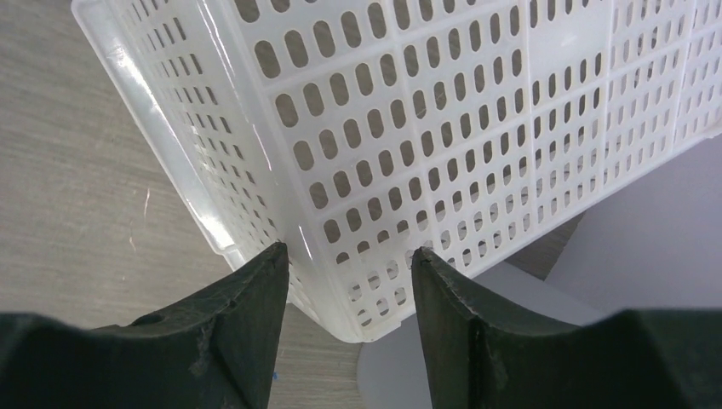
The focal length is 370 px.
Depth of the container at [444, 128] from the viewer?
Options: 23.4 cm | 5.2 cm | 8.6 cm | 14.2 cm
14.2 cm
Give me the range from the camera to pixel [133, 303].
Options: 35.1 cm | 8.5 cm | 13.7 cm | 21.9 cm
21.9 cm
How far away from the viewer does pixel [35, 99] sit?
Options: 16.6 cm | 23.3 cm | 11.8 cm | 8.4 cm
16.6 cm
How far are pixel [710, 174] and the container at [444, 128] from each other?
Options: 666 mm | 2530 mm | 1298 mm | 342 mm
342 mm
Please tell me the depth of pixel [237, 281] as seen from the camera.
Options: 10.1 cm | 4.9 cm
10.1 cm
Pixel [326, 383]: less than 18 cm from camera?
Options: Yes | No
No
